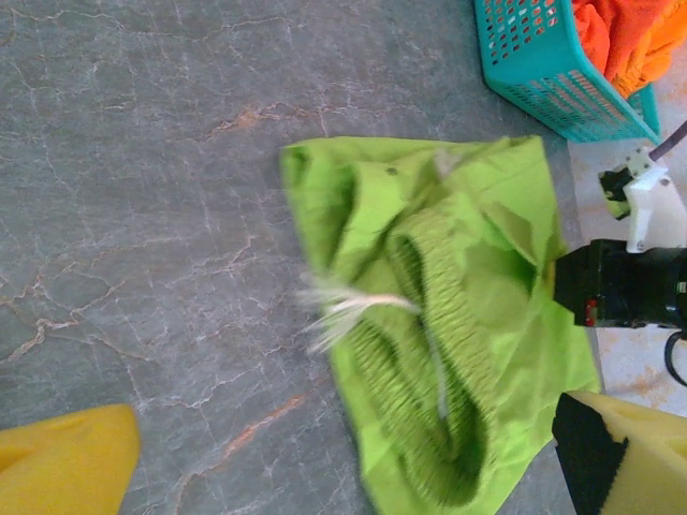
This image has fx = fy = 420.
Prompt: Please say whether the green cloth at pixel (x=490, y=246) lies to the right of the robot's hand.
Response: Yes

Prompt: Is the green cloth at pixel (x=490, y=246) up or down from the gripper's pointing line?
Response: down

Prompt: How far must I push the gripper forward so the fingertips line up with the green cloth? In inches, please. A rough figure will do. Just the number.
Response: 10

